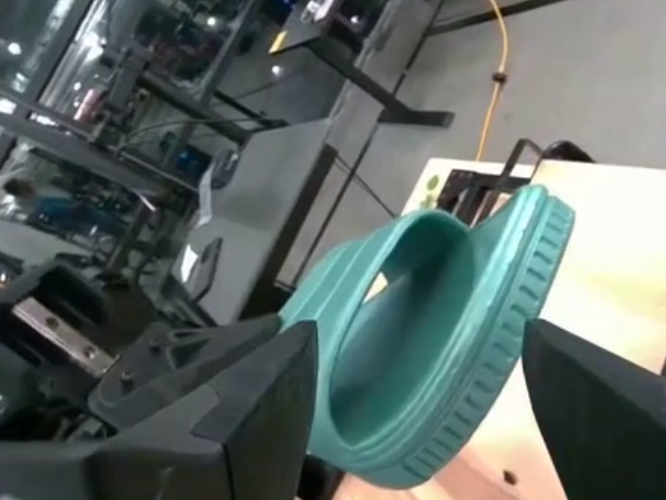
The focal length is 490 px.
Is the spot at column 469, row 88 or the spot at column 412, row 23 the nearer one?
The spot at column 469, row 88.
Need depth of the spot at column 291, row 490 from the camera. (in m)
0.09 meters.
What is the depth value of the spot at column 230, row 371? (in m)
0.08 meters.
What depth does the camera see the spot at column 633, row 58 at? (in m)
1.63 meters.
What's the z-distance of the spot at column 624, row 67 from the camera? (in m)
1.65 meters.
